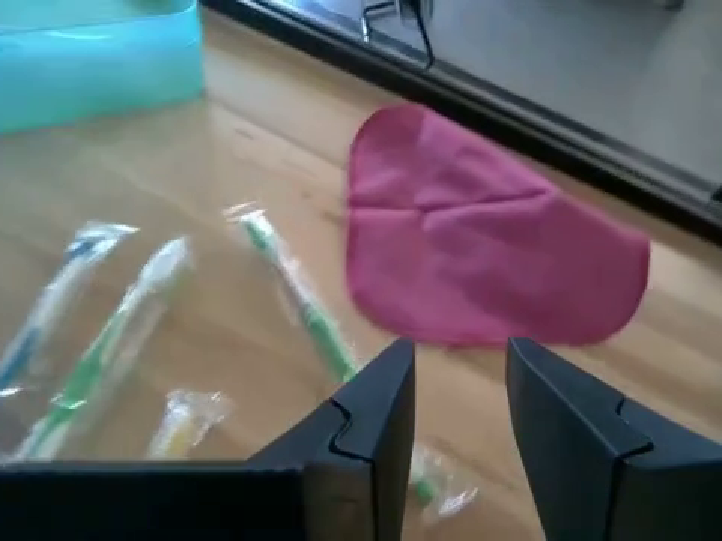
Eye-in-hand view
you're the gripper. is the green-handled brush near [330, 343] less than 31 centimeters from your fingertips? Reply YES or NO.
YES
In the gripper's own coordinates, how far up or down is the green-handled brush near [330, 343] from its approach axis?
7.4 centimeters down
